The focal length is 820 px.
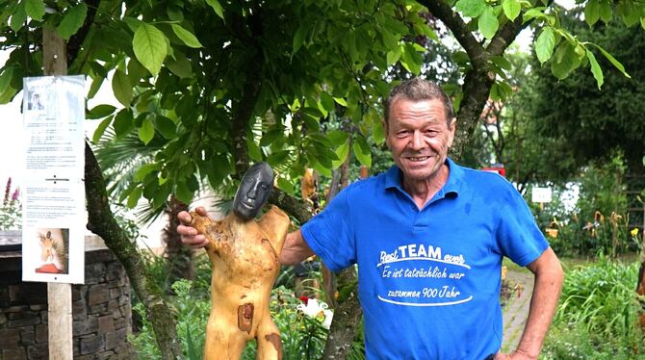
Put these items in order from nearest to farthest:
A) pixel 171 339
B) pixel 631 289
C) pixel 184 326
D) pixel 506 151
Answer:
pixel 171 339, pixel 184 326, pixel 631 289, pixel 506 151

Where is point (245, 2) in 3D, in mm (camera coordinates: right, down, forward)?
(-322, -748, 3438)

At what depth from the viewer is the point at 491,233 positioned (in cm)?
228

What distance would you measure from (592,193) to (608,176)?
0.52 metres

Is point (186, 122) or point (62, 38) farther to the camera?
point (186, 122)

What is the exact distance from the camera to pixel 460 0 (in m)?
2.37

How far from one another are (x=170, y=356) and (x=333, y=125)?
6934mm

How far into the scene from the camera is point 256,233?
2.25 meters

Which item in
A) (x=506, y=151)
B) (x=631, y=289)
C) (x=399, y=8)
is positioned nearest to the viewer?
(x=399, y=8)

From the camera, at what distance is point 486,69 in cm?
328

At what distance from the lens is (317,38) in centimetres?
364

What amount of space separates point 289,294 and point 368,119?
1.86 metres

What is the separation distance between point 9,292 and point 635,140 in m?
13.6

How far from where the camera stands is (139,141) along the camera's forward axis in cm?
746

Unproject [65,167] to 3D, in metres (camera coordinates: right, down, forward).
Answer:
(-0.88, -0.04, 2.81)

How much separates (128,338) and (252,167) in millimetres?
3095

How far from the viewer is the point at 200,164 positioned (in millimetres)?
3494

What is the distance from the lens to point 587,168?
1977cm

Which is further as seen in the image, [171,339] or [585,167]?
[585,167]

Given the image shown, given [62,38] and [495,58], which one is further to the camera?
[495,58]

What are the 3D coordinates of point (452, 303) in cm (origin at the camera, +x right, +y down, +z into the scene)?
(36, 34, 224)

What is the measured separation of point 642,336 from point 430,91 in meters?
3.69

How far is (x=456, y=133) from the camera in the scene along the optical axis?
3328 mm
